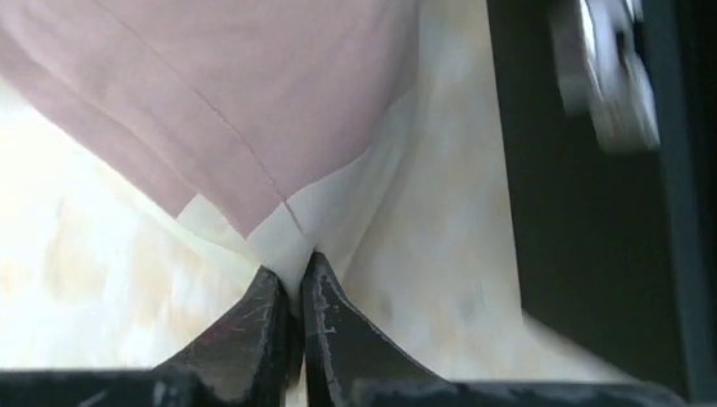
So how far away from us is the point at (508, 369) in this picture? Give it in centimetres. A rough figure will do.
17 cm
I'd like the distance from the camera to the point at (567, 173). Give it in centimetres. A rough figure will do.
12 cm
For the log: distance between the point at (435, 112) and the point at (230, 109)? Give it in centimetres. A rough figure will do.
6 cm
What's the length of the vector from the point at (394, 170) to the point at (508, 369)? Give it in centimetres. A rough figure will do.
7 cm
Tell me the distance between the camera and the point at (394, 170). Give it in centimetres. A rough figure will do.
17 cm
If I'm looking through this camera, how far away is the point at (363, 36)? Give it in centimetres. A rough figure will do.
16 cm
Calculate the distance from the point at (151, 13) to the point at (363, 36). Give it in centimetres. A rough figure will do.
6 cm
